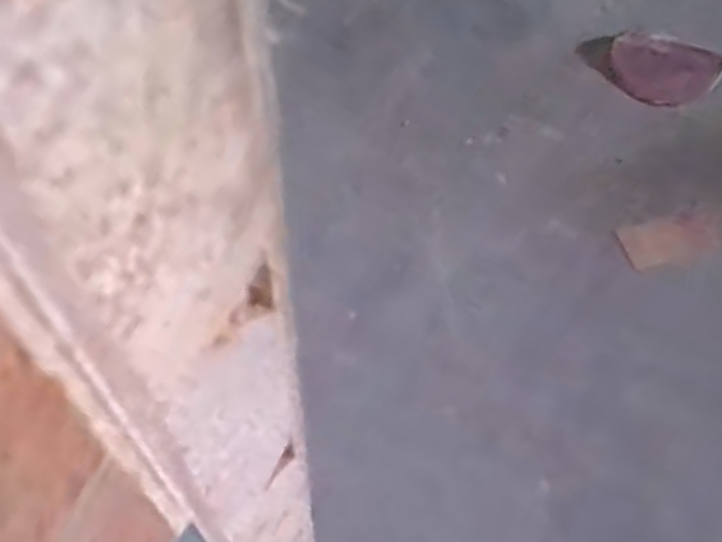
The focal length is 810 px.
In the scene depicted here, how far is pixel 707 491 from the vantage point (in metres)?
0.573

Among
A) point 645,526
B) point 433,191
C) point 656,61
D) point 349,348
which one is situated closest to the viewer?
point 645,526

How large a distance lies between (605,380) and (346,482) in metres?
0.206

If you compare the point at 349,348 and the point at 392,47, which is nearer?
the point at 349,348

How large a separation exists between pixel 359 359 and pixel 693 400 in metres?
0.247

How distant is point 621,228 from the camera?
67.0 centimetres

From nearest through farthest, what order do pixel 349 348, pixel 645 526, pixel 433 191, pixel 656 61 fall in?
pixel 645 526 < pixel 349 348 < pixel 433 191 < pixel 656 61

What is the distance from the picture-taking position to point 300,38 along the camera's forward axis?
762mm

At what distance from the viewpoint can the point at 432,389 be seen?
59.6 centimetres

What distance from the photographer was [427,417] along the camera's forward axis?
0.585m

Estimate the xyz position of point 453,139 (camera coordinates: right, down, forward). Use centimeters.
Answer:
(8.1, -11.5, 71.8)

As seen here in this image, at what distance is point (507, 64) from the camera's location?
30.70 inches

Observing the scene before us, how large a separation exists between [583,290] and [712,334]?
0.100 m

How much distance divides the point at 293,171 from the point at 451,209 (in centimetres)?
13.5

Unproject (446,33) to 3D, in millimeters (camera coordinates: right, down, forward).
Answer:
(83, -230, 792)

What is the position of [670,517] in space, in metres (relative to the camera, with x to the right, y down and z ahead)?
(0.211, 0.168, 0.562)

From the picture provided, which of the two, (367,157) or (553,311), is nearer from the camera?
(553,311)

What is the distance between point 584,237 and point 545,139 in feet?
0.355

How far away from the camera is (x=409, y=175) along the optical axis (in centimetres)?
69.2

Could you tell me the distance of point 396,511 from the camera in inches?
21.76

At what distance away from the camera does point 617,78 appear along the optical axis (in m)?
0.763

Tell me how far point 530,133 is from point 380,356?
0.260m

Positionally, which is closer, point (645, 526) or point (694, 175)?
point (645, 526)
